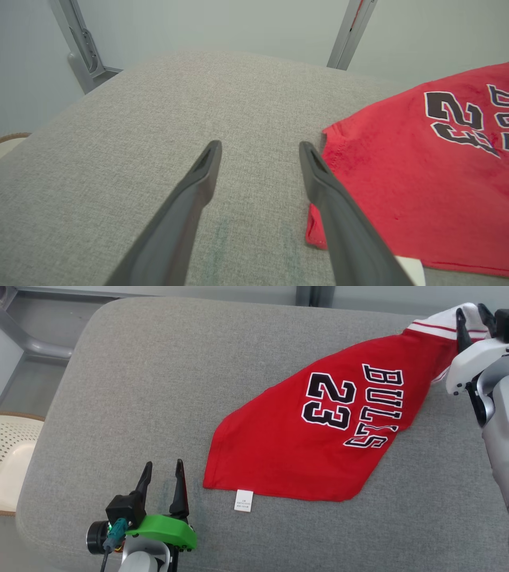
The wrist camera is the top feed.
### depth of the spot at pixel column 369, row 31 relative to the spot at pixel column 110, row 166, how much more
41.9 cm

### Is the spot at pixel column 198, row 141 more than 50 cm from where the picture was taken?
No

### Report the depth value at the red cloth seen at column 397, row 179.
17.8 cm

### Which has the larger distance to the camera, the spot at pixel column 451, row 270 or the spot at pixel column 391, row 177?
The spot at pixel column 391, row 177

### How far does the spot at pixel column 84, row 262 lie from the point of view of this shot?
12.3 cm

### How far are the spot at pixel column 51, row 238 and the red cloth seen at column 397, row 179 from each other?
28.6 cm

